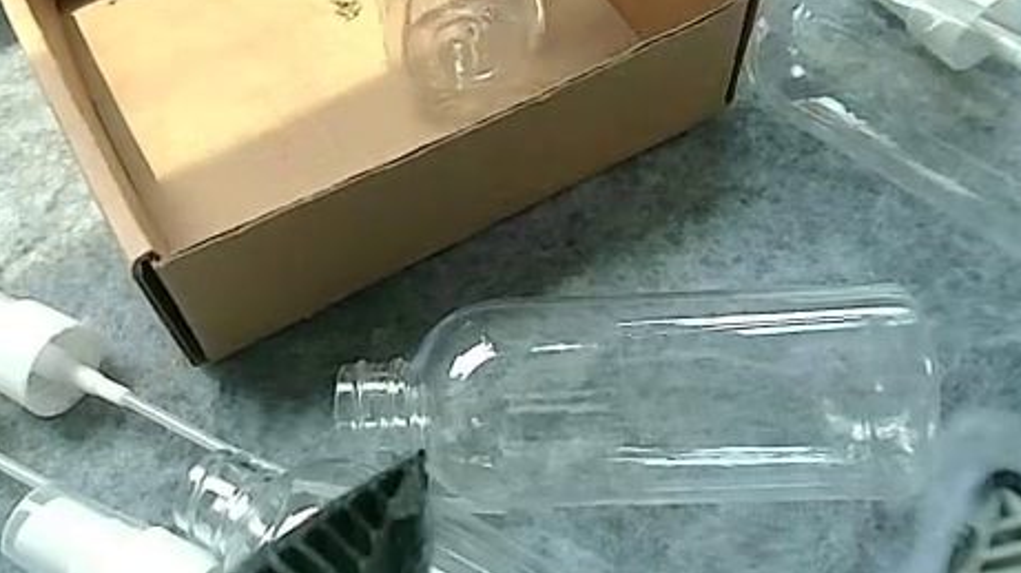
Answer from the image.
Prompt: The length of the bottle at pixel (x=716, y=397) is what, in inches? Round it.
Response: That's around 5 inches.

